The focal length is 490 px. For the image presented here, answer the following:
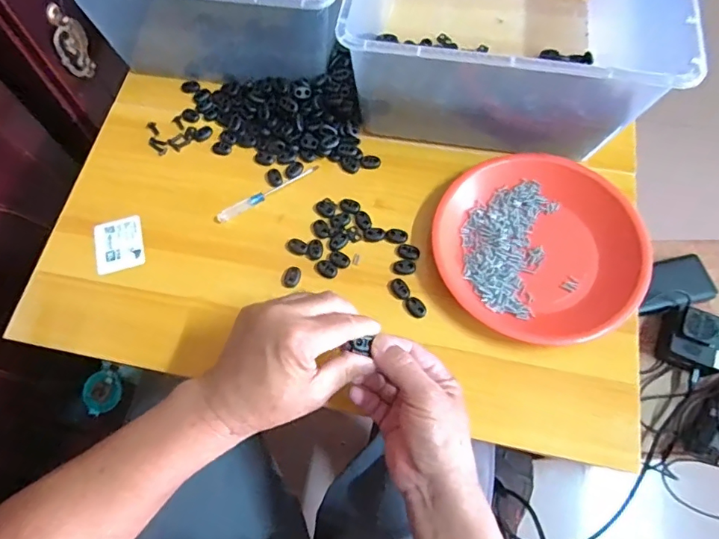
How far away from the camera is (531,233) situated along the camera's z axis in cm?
50.9

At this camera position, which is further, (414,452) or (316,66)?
(316,66)

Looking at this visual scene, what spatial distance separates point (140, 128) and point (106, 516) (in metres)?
0.42

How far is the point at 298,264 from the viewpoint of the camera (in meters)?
0.50

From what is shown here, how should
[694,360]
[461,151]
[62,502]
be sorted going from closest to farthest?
[62,502], [461,151], [694,360]

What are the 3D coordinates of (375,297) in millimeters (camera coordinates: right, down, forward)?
(15, 27, 484)

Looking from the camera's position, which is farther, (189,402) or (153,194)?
(153,194)

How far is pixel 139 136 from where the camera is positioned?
557mm

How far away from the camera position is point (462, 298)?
1.541 feet

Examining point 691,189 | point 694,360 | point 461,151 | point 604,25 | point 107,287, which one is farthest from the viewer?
point 691,189

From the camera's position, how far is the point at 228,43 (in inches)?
23.32

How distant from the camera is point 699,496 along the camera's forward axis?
78.6 centimetres

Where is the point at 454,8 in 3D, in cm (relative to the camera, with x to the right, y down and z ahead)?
(11.8, -33.0, 63.3)

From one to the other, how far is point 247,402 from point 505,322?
0.25 meters

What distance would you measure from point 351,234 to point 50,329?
0.31 meters

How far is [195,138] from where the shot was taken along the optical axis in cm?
55.6

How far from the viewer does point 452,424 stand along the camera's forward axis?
13.84 inches

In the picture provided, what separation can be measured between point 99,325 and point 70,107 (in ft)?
0.88

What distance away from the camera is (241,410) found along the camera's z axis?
34.1 centimetres

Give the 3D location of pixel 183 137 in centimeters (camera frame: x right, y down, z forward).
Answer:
(-20.4, -15.2, 55.7)

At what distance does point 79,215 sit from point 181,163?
123mm

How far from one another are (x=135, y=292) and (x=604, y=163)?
0.51 meters

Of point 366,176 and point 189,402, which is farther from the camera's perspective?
point 366,176
